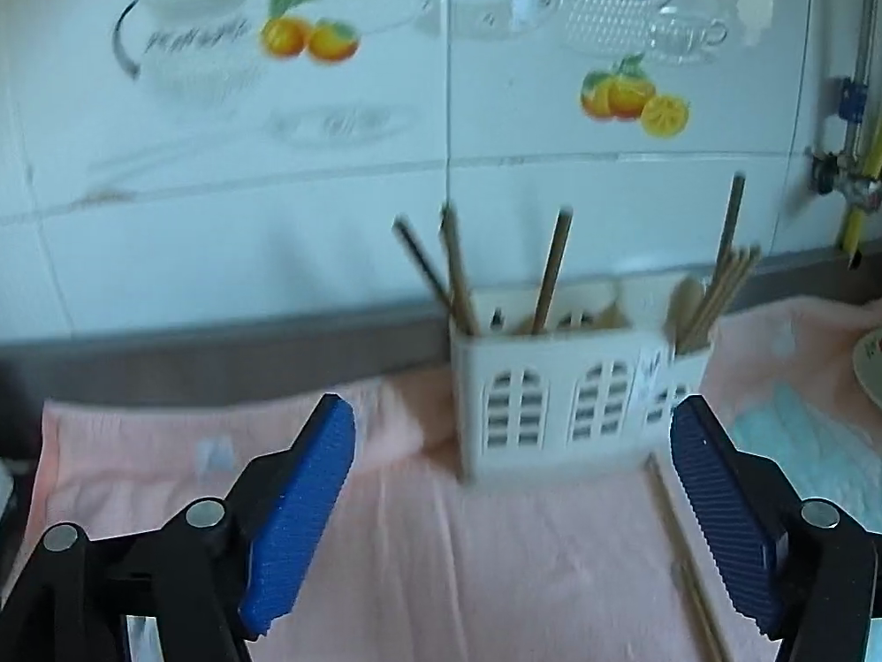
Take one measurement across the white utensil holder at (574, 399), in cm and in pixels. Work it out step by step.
Actual size ≈ 14.7 cm
Edges: (574, 283), (592, 471)
Size in pixels = √((592 − 574)² + (471 − 283)²) = 189 px
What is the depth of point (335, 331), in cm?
38.8
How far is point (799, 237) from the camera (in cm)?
52.7
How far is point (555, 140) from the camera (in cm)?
40.1
